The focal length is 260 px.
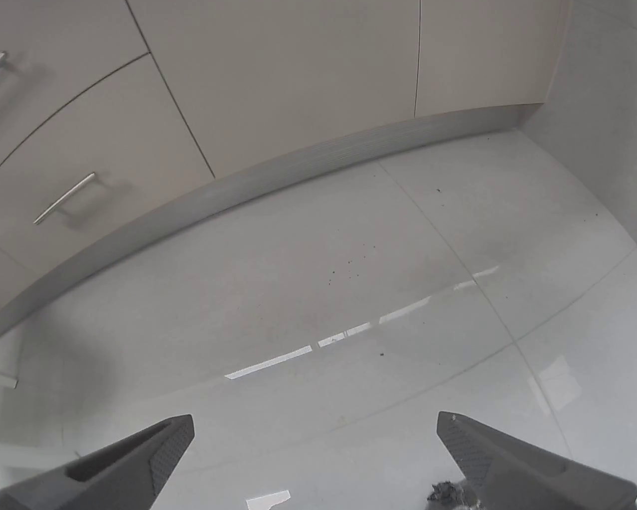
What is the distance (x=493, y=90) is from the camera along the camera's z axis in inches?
16.87

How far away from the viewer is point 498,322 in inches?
12.39

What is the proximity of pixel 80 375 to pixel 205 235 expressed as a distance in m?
0.389

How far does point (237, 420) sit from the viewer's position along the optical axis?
28.7cm

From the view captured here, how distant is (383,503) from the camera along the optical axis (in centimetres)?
20.7

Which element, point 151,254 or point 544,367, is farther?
point 151,254

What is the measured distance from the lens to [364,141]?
514 millimetres

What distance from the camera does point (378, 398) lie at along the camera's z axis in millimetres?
284

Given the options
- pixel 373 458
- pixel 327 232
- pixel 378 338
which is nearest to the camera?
pixel 373 458

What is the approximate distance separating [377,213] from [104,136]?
1.505 feet

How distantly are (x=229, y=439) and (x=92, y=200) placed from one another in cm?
43.6

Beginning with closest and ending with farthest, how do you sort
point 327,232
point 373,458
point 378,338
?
point 373,458, point 378,338, point 327,232

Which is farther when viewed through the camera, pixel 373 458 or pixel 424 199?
pixel 424 199

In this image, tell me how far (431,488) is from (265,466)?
20.4cm

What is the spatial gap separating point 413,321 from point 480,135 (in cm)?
57.2

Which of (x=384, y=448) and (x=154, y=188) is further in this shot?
(x=154, y=188)

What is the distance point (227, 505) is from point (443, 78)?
73.6 centimetres

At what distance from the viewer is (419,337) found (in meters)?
0.322

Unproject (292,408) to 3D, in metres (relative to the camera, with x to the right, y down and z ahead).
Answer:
(-0.032, 0.194, 0.290)

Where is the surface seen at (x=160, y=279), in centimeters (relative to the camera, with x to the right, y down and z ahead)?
(-31.0, 4.2, 45.3)

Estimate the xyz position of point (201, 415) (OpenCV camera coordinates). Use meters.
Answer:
(-0.165, 0.220, 0.295)

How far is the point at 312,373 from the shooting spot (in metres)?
0.314

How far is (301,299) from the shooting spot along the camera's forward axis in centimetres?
38.3
